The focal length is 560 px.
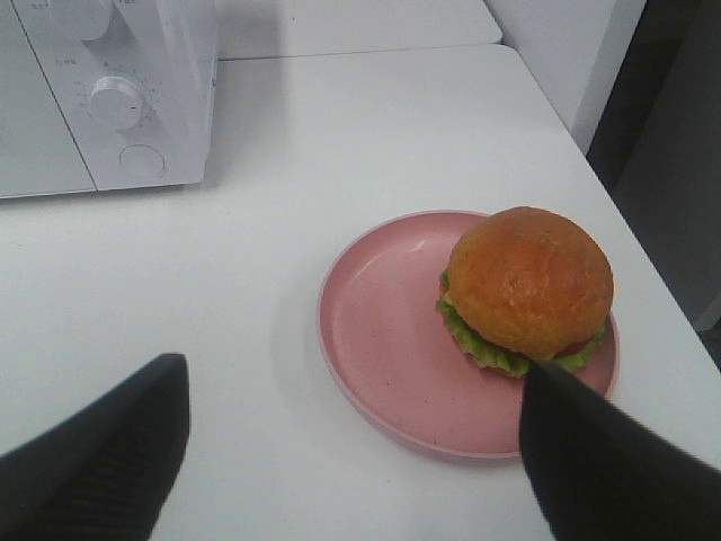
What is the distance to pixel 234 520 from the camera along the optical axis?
328 mm

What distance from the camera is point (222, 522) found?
32.7cm

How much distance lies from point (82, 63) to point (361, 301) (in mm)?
265

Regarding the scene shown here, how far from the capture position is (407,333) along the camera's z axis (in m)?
0.41

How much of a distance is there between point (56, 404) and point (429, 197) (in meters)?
0.33

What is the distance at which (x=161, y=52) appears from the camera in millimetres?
412

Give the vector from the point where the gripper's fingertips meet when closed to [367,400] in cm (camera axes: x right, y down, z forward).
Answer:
(0.4, 6.8, 25.4)

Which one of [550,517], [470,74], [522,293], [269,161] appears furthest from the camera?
[470,74]

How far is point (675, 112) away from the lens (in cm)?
100.1

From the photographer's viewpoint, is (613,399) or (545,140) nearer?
(613,399)

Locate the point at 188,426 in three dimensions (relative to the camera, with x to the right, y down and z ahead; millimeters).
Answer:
(-36, 37, 120)

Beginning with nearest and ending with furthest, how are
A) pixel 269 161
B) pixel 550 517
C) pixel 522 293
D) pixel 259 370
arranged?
pixel 550 517
pixel 522 293
pixel 259 370
pixel 269 161

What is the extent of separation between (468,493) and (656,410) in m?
0.14

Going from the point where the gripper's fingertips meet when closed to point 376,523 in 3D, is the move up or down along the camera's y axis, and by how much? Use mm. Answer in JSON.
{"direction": "down", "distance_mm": 125}

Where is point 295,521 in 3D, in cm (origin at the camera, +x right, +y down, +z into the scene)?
(-3.8, 15.6, 32.7)

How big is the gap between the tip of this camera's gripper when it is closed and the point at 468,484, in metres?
0.25

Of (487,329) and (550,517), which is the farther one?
(487,329)

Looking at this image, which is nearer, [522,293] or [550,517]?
[550,517]

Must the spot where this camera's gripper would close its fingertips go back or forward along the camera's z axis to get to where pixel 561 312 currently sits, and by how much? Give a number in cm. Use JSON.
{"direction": "forward", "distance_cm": 20.5}

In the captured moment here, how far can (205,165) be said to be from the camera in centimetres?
54.1

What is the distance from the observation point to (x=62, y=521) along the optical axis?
0.222ft

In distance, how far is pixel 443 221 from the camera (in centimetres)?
46.5

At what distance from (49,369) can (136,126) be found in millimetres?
194

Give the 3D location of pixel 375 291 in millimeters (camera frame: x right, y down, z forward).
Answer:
(11, 31, 436)

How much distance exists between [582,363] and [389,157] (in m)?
0.27

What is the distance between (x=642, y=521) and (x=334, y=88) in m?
0.60

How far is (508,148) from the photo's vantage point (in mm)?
557
